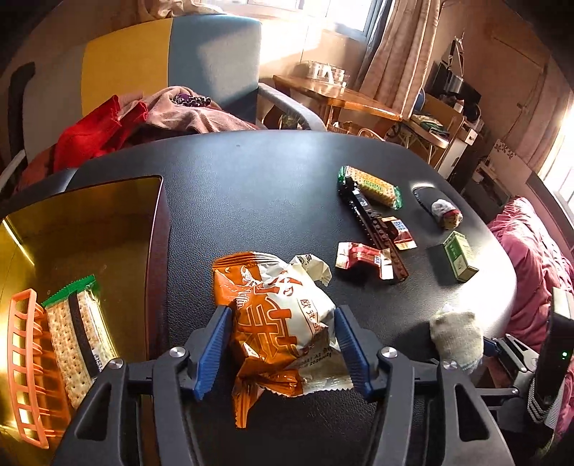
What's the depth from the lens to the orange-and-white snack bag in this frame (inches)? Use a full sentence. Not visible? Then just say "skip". The camera sees the orange-and-white snack bag at a depth of 4.2 in.
